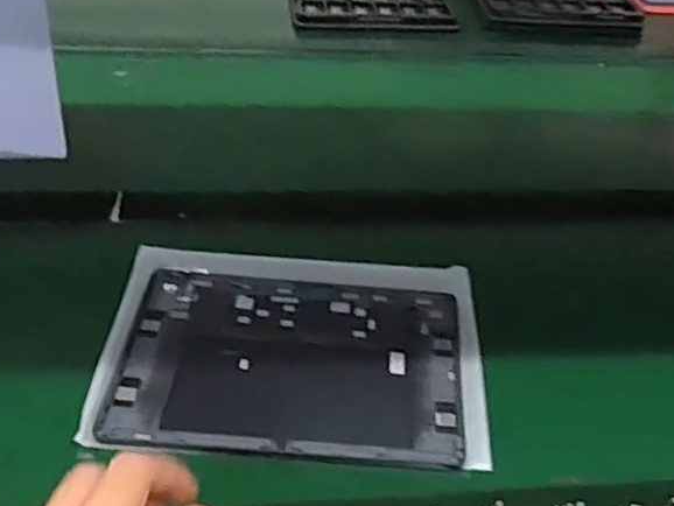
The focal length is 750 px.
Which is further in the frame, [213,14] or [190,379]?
[213,14]

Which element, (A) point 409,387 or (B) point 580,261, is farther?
(B) point 580,261

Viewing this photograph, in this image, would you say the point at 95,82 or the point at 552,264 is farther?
the point at 95,82

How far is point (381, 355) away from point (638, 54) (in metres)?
0.705

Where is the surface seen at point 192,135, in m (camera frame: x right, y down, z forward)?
(-0.158, -0.129, 0.835)

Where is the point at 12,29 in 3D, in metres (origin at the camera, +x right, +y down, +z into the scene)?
(-0.238, -0.164, 0.565)

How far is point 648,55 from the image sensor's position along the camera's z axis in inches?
41.04

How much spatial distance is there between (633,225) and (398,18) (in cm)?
46.2

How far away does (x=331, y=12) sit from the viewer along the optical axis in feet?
3.355

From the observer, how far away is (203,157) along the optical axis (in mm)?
833

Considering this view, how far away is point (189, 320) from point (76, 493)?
29.0 cm

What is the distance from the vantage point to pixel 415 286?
633 mm

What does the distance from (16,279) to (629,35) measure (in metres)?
0.852

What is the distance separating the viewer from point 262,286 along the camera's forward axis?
0.627 m

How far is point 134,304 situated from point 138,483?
0.980 ft

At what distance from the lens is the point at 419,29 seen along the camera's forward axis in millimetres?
1014

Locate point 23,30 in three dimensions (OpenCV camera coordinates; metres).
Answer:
(-0.230, -0.164, 0.567)

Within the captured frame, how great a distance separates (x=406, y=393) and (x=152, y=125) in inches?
17.89

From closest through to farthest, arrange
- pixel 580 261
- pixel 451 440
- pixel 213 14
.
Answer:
pixel 451 440, pixel 580 261, pixel 213 14

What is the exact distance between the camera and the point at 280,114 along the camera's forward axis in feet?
2.746

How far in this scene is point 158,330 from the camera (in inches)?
23.09

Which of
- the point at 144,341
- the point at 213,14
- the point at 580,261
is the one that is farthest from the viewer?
the point at 213,14

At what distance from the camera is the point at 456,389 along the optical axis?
55.3 centimetres
